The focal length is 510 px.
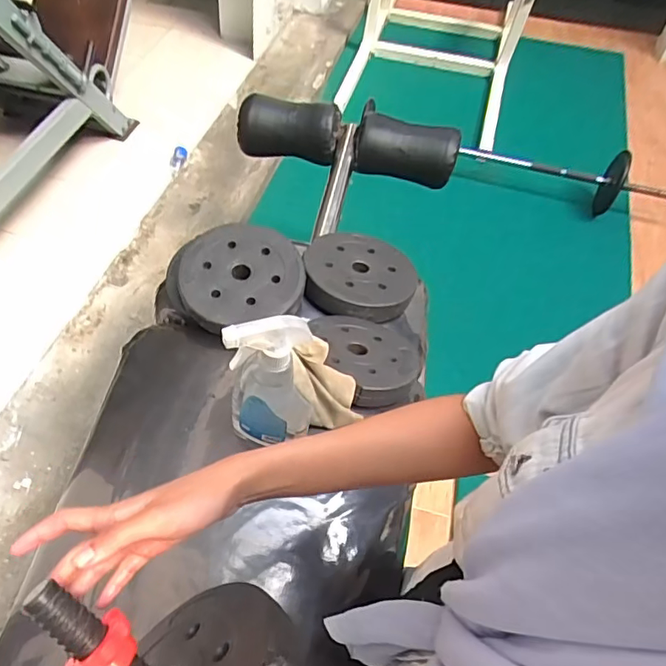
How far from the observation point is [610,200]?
2227 mm

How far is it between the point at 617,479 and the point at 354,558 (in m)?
0.473

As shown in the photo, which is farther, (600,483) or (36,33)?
(36,33)

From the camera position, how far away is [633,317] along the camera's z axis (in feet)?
0.938

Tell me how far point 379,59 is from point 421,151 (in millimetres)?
1607

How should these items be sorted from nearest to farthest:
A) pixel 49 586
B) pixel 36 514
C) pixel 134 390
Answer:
pixel 49 586, pixel 134 390, pixel 36 514

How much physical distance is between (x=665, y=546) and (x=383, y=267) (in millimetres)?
759

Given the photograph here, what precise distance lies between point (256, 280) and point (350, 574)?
44.2 cm

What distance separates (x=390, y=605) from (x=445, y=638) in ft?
0.571

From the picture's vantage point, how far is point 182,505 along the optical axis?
289 millimetres

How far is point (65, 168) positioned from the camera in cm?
246.2

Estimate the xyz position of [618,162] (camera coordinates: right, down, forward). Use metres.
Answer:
(1.027, -0.592, 2.229)

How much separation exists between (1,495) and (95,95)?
171.2 cm

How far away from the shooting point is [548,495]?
0.685 feet

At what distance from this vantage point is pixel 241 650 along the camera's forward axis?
26.9cm

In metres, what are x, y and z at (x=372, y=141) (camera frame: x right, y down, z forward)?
(0.069, -0.409, 1.260)

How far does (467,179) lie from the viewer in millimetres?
2175

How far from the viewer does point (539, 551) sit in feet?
0.670

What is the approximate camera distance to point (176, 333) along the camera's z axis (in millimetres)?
756

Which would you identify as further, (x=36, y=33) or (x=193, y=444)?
(x=36, y=33)

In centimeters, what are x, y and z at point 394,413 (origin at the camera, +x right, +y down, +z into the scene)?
(4.3, 6.6, 39.7)

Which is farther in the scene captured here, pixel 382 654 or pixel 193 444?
pixel 193 444

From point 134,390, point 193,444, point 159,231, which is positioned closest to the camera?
point 193,444
